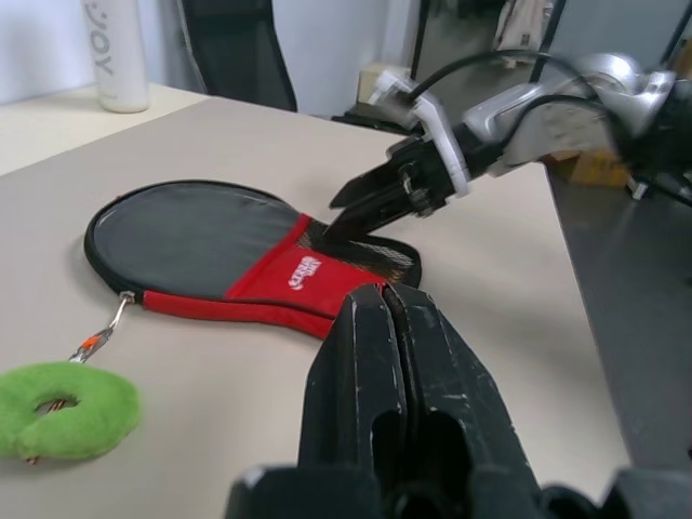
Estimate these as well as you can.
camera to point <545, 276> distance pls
39.9 cm

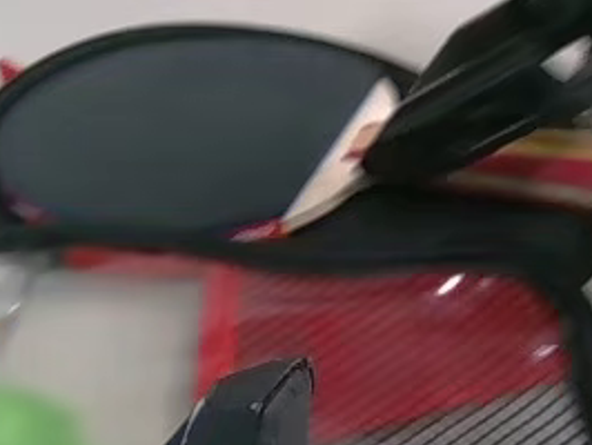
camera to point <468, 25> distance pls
31.3 cm

